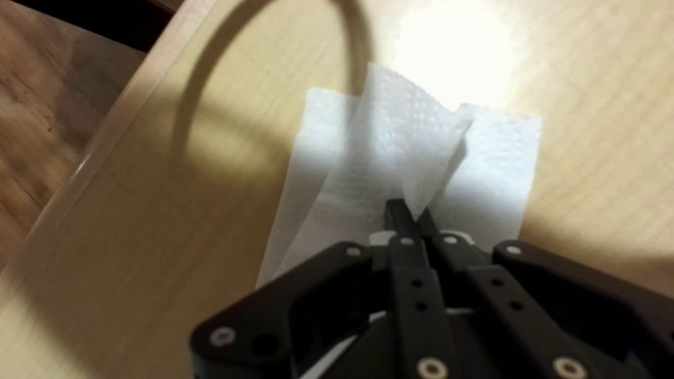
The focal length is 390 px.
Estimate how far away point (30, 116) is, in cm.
119.8
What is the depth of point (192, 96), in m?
0.21
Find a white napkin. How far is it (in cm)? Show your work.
Position in the image: (382, 149)
Endpoints: (288, 167), (519, 229)
Size in pixels = √((519 − 288)² + (229 − 167)²) = 239 px
Real size ≈ 10.9 cm
Distance = focal length × real size / size in pixels = 390 × 10.9 / 239 = 17.8 cm
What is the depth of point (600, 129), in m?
0.16
